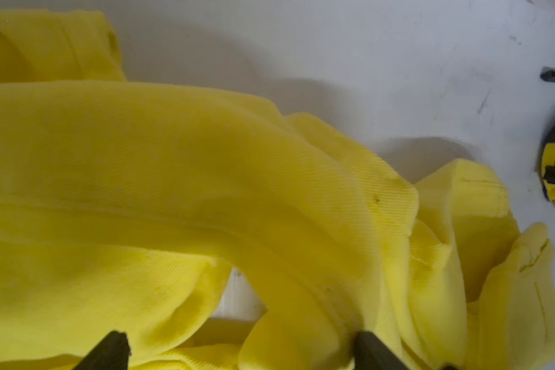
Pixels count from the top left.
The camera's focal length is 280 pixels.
How much should the hand move up or down, in its own frame, to line up with the trousers near (101,162)? (Unit: cm) A rough figure will do. Leave out the unit. Use signs: + is up.
5
Do you need to move left to be aligned with the trousers near (101,162)? Yes or no?
Yes
Along the gripper's pointing direction, how far is the fingertip plane from the trousers near (101,162)? (Unit: cm) A rough figure will do. Leave out the unit.
3
